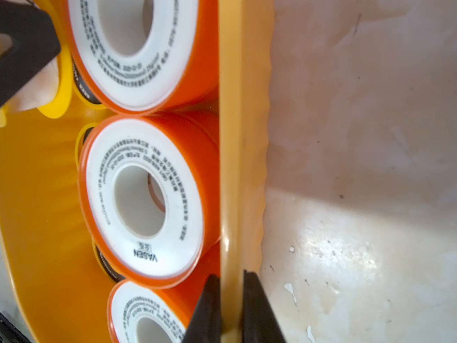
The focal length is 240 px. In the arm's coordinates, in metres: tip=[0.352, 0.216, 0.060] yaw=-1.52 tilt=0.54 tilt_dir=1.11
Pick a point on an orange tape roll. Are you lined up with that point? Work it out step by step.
Orange tape roll: pixel (165, 43)
Spot straight below the gripper: (271, 234)
Gap right in the picture ≈ -0.027 m
Gap up in the picture ≈ 0.088 m
Picture right, in the arm's axes = (cos(yaw), sin(yaw)) = (cos(-1.52), sin(-1.52)) = (0.051, -0.999)
Picture up, in the arm's axes = (-sin(yaw), cos(yaw)) = (0.999, 0.051)
Move = gap right × picture right + gap up × picture up = -0.027 × (0.051, -0.999) + 0.088 × (0.999, 0.051) = (0.087, 0.031) m
Target = tip + move = (0.352, 0.216) + (0.087, 0.031) = (0.439, 0.247) m
Distance to move = √(0.087² + 0.031²) = 0.092 m
Lined up (within 0.02 m)? 0.092 ≥ 0.02, so no
